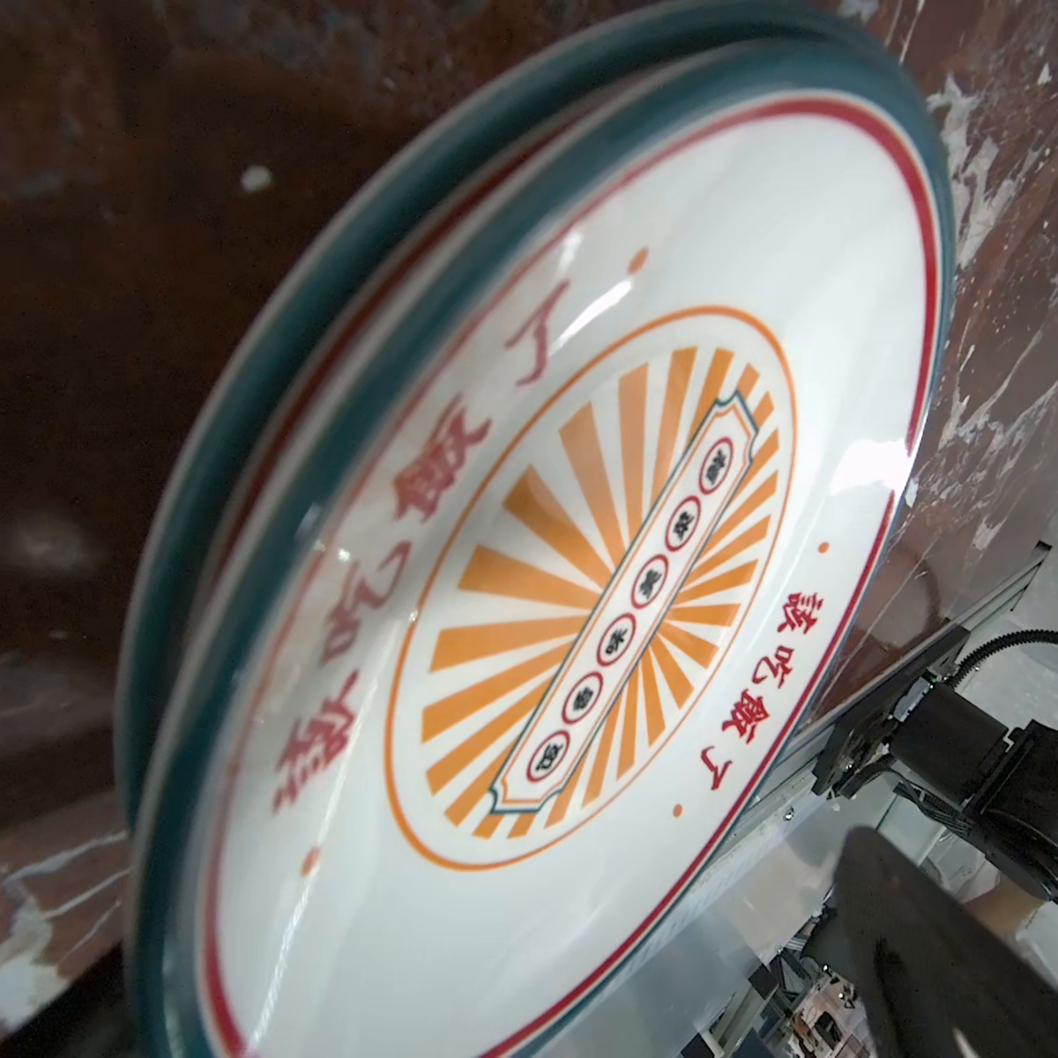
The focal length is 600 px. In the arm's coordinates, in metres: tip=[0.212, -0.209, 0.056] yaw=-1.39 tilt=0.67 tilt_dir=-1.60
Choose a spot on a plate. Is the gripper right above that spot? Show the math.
Plate: at (512, 651)
Where the gripper would land: (468, 751)
Gap right in the image ≈ 0.012 m
Gap up in the image ≈ 0.016 m
Image right, in the arm's axes = (cos(yaw), sin(yaw)) = (cos(-1.39), sin(-1.39)) = (0.180, -0.984)
Image up, in the arm's axes = (-sin(yaw), cos(yaw)) = (0.984, 0.180)
Move = gap right × image right + gap up × image up = 0.012 × (0.180, -0.984) + 0.016 × (0.984, 0.180) = (0.018, -0.009) m
Goal = tip + move = (0.212, -0.209) + (0.018, -0.009) = (0.230, -0.218) m
Length of the move = √(0.018² + (-0.009)²) = 0.02012 m
Lined up (within 0.02 m)? 0.02012 ≥ 0.02, so no
